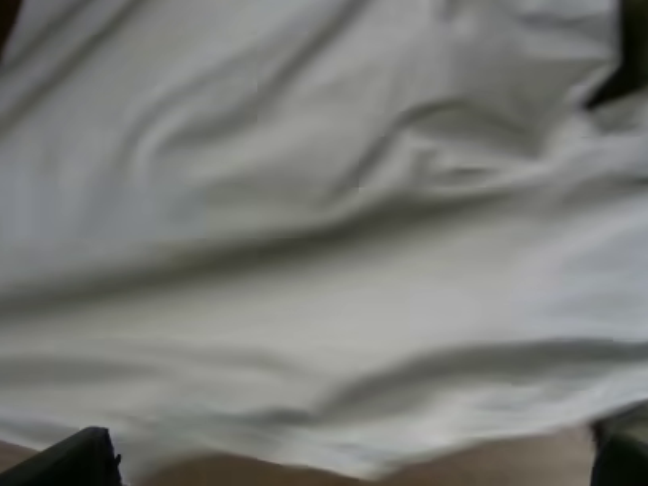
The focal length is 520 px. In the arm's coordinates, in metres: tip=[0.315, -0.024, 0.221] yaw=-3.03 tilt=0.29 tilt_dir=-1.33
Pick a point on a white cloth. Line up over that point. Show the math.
White cloth: pixel (329, 254)
Spot straight below the gripper: (371, 272)
Gap right in the picture ≈ -0.026 m
Gap up in the picture ≈ 0.011 m
Picture right, in the arm's axes = (cos(yaw), sin(yaw)) = (cos(-3.03), sin(-3.03)) = (-0.994, -0.111)
Picture up, in the arm's axes = (-sin(yaw), cos(yaw)) = (0.111, -0.994)
Move = gap right × picture right + gap up × picture up = -0.026 × (-0.994, -0.111) + 0.011 × (0.111, -0.994) = (0.027, -0.008) m
Target = tip + move = (0.315, -0.024) + (0.027, -0.008) = (0.342, -0.032) m
Length of the move = √(0.027² + (-0.008)²) = 0.028 m
Lined up before the move (within 0.02 m)? 0.028 ≥ 0.02, so no
